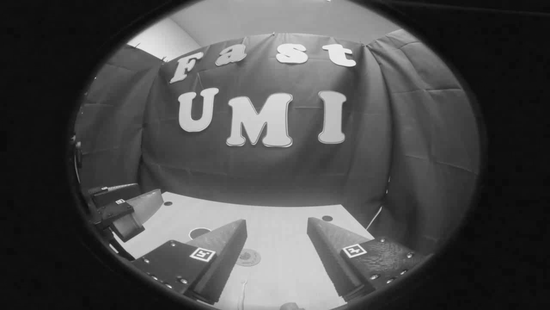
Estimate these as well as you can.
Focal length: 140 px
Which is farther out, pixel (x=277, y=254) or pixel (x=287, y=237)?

I'd go with pixel (x=287, y=237).

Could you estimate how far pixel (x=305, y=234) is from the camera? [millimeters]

467mm or so.

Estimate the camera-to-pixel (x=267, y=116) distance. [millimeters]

The camera is 674mm from pixel (x=267, y=116).

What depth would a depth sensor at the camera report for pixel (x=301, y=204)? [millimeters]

Its depth is about 722mm.

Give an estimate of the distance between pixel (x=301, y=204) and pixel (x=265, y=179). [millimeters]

That's roughly 254mm.

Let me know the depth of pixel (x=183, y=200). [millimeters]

652mm or so.

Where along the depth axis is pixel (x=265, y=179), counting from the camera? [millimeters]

Somewhere near 720mm.

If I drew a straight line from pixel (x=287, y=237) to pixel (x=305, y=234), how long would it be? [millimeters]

They're about 74mm apart.

